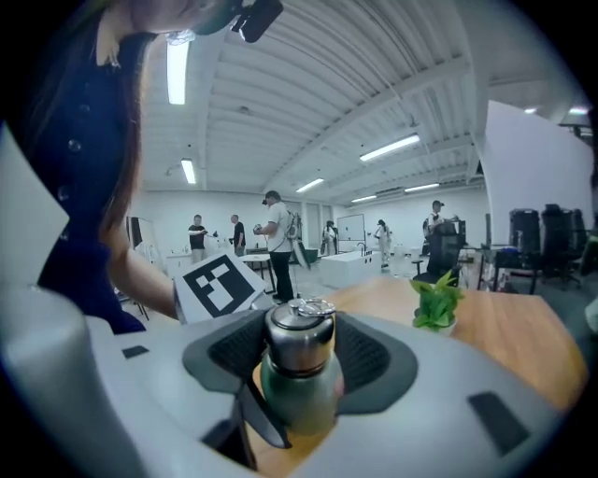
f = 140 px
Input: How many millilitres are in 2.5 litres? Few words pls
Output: 2,500 millilitres
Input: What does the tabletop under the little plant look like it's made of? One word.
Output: Wood
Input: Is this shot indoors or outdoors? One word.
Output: Indoors
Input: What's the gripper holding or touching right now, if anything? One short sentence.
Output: It has a green bottle with a shiny metallic top between its jaws.
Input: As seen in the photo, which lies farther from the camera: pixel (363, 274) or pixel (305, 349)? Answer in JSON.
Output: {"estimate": "pixel (363, 274)"}
